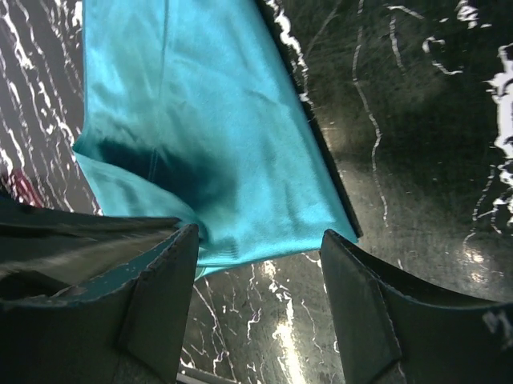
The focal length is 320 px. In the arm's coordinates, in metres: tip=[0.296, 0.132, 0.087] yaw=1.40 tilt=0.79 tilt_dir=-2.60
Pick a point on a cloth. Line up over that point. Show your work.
Cloth: pixel (196, 135)
Going straight down, the gripper lands at: (312, 200)
Error right in the image ≈ -0.100 m
Error up in the image ≈ 0.035 m
Image right, in the arm's axes = (cos(yaw), sin(yaw)) = (cos(1.40), sin(1.40)) = (0.170, 0.985)
Image up, in the arm's axes = (-sin(yaw), cos(yaw)) = (-0.985, 0.170)
Move = error right * image right + error up * image up = -0.100 * (0.170, 0.985) + 0.035 * (-0.985, 0.170) = (-0.051, -0.093) m
Target = tip + move = (0.296, 0.132) + (-0.051, -0.093) = (0.245, 0.039) m
Length of the move = sqrt((-0.051)^2 + (-0.093)^2) = 0.106 m
Lined up to begin with (within 0.02 m)? 0.106 >= 0.02, so no
